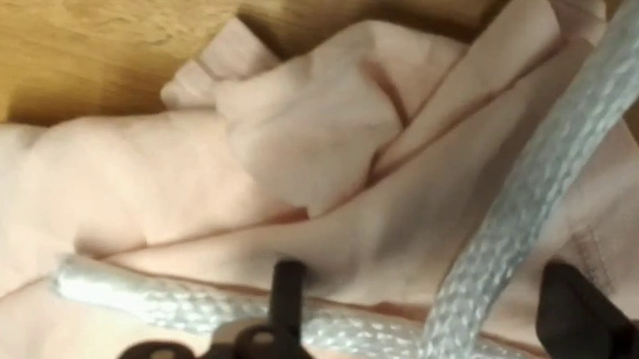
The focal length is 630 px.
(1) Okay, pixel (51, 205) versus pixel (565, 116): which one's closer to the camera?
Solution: Pixel (565, 116).
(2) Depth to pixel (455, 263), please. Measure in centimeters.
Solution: It's roughly 15.2 centimeters from the lens.
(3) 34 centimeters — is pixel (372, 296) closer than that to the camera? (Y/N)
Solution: Y
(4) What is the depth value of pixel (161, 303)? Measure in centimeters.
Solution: Estimated at 15.8 centimeters.
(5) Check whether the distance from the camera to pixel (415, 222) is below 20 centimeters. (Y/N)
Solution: Y
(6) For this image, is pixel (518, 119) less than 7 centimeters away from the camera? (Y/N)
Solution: N
